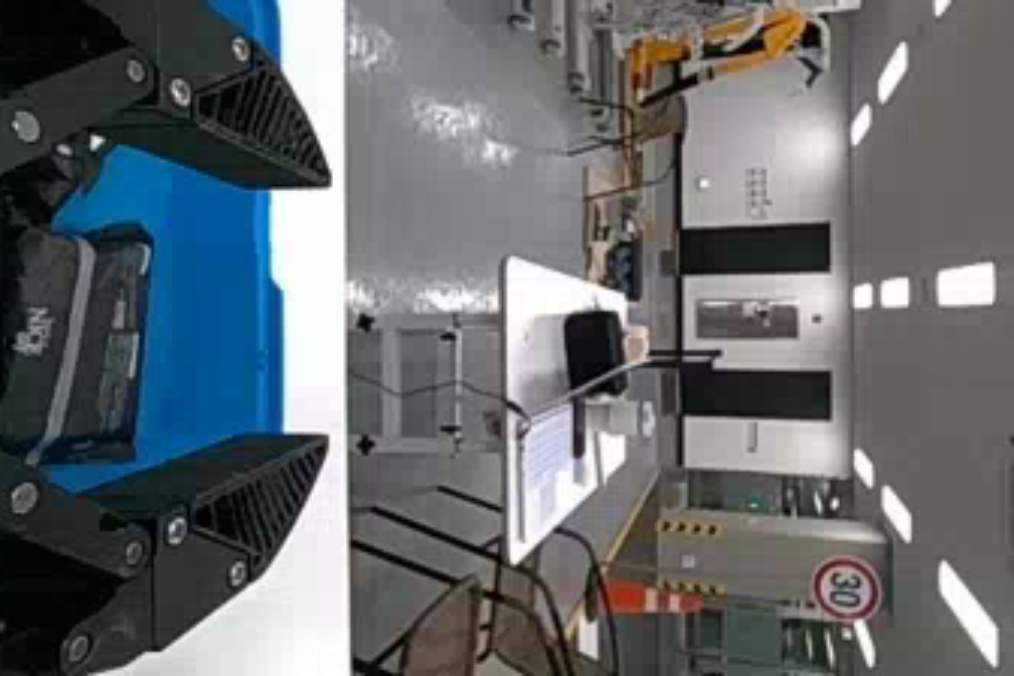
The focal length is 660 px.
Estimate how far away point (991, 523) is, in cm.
433.1
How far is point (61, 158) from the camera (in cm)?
32.6
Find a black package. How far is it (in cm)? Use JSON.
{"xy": [76, 288], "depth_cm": 30.1}
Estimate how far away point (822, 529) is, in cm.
733.7
